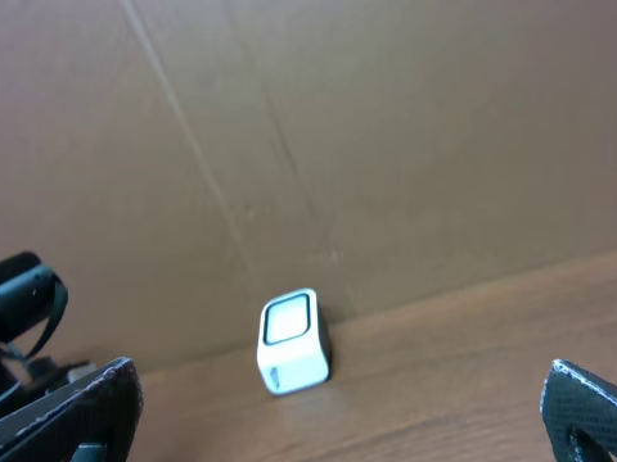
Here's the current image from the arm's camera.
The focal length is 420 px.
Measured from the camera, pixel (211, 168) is 66 cm away.
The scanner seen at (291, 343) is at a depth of 55 cm.
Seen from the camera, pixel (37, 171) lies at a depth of 74 cm.
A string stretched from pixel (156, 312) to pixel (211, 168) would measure 30 cm.
